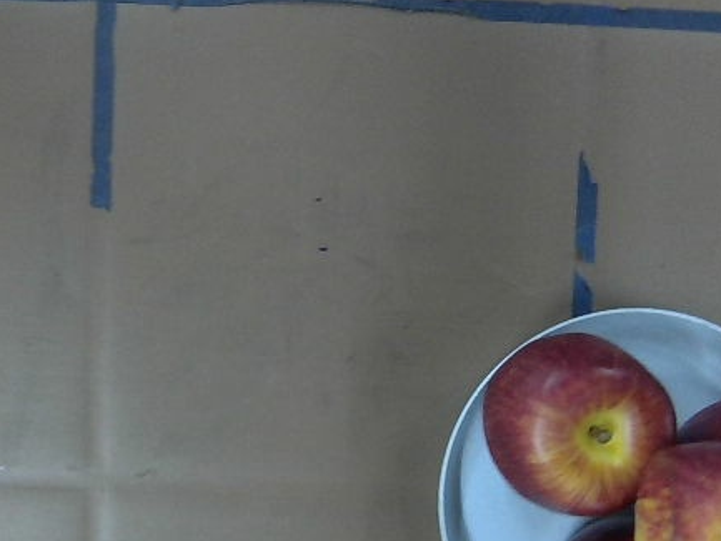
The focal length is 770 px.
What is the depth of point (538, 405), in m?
0.313
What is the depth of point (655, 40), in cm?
37.3
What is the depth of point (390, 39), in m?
0.372
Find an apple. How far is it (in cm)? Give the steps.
Location: (578, 415)
Edge pixels: (497, 371), (642, 469)
Size in the image = sqrt((642 - 497)^2 + (469 - 371)^2) = 175 px
Real size ≈ 7.0 cm
Distance from the camera = focal length * real size / size in the image = 770 * 7.0 / 175 = 30.8 cm
